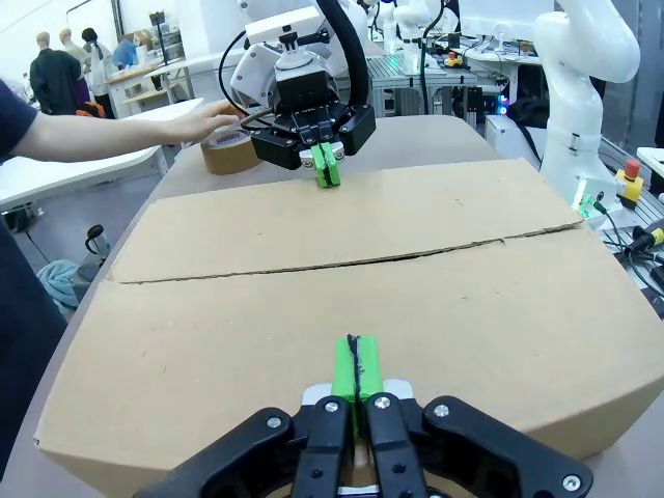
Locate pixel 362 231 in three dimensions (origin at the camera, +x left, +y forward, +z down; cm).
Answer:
(-2.1, 25.1, -1.5)

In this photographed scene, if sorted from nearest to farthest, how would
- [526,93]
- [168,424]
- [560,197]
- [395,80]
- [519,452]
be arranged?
[519,452]
[168,424]
[560,197]
[395,80]
[526,93]

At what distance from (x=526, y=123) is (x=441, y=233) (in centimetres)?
198.5

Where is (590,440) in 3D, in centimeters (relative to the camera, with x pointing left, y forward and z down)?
(-14.9, 15.9, 10.7)

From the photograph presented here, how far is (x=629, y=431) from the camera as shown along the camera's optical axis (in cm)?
19.4

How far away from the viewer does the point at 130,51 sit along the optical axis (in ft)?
11.685

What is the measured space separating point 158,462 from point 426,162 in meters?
0.543

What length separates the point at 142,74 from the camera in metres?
3.321

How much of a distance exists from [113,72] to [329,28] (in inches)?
186.37

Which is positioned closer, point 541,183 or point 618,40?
point 541,183

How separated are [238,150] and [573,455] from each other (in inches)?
23.55

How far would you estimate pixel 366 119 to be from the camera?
351mm

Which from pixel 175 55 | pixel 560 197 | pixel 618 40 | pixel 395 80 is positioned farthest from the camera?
pixel 175 55

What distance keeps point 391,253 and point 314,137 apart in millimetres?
159

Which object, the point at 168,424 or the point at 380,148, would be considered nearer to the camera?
the point at 168,424

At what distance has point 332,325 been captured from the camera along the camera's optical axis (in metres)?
0.188

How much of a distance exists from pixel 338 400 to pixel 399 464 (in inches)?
1.24

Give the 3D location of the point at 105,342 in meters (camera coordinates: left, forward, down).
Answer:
(0.129, 0.184, 0.051)

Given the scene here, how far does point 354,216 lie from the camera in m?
0.268

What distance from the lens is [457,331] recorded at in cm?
17.3

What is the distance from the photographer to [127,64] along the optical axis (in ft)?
11.895

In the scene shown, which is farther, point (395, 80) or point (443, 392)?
point (395, 80)

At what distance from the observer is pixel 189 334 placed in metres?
0.189
